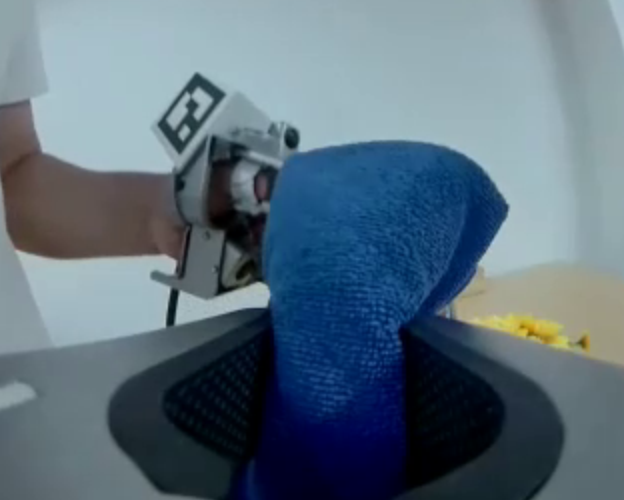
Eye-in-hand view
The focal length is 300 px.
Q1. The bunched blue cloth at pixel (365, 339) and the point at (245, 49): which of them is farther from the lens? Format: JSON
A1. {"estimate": "point at (245, 49)"}

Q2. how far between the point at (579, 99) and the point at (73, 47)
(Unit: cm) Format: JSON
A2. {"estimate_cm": 202.8}

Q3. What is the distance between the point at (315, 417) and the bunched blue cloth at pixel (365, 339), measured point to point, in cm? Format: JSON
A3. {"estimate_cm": 3.1}

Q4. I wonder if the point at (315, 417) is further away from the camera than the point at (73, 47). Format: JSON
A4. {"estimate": false}

